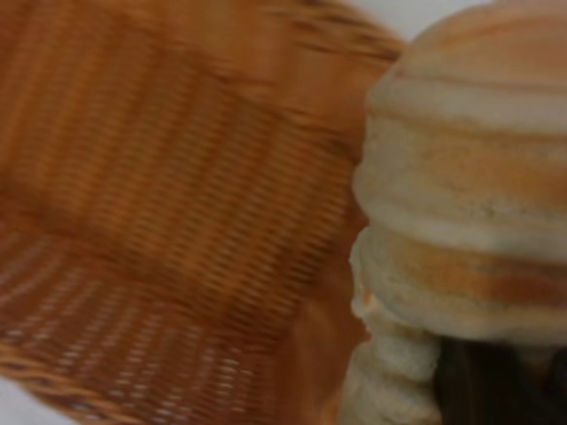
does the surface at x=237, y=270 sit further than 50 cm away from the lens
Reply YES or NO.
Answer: NO
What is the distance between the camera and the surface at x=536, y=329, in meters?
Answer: Around 0.087 m.
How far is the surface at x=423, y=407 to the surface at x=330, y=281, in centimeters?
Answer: That's roughly 20.4 cm.
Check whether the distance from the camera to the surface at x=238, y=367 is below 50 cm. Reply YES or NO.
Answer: YES
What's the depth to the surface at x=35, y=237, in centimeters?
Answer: 30.5 cm or so.
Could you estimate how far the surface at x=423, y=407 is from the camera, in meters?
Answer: Depth: 0.097 m.
